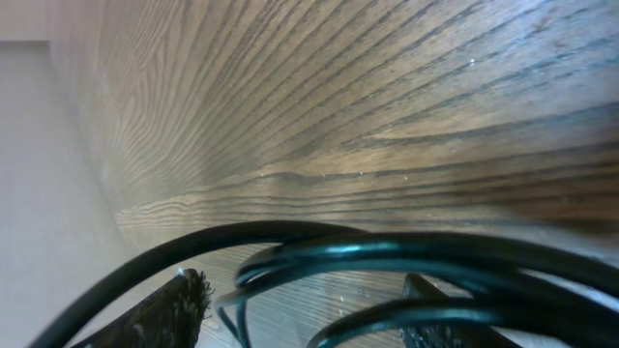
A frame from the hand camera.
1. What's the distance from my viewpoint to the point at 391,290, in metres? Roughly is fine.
around 0.15 m
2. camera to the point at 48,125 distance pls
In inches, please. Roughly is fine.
around 25 in
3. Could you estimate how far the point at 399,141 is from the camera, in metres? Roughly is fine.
around 0.12 m
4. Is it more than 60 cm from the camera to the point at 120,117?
no
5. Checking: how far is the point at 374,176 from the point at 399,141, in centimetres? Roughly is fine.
around 2 cm
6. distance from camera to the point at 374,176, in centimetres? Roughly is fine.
around 13 cm
